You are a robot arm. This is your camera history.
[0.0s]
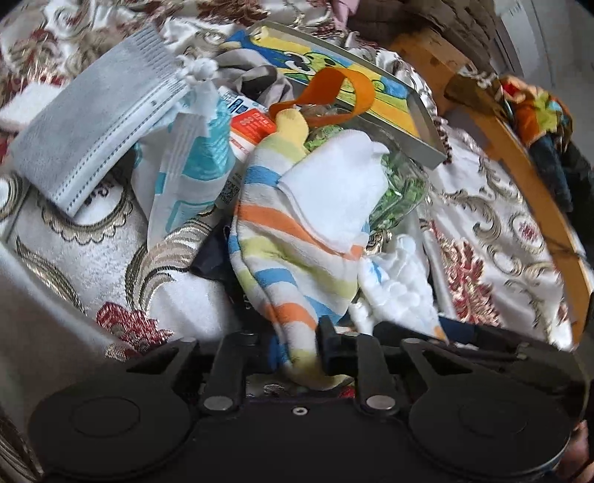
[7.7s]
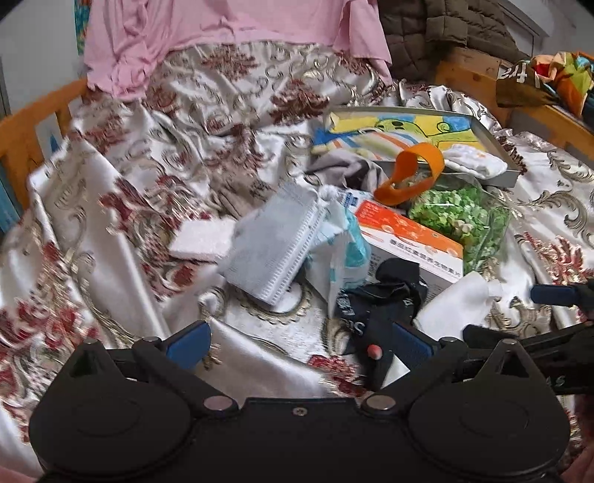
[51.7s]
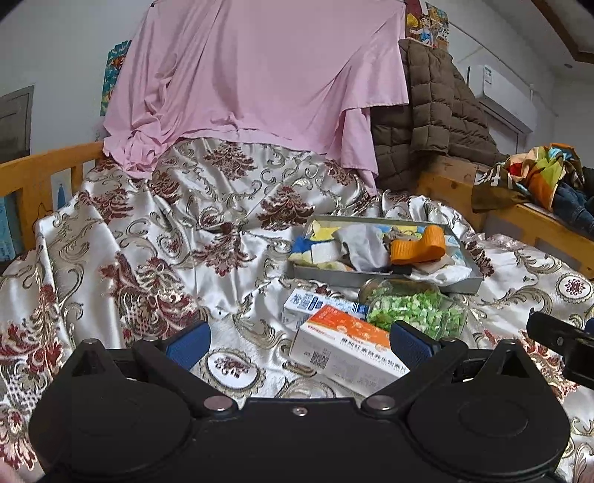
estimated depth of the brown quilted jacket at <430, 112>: 780 millimetres
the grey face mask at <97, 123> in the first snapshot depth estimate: 86 millimetres
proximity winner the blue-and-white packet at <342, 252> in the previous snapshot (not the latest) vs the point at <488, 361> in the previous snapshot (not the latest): The point at <488, 361> in the previous snapshot (not the latest)
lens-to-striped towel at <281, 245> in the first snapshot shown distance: 149 millimetres
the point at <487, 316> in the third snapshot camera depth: 401 millimetres
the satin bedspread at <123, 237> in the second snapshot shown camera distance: 204 millimetres
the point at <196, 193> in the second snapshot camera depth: 314 millimetres
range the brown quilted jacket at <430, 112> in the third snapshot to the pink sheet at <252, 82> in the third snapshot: 720 millimetres
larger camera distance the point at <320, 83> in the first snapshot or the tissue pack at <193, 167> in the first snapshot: The point at <320, 83> in the first snapshot
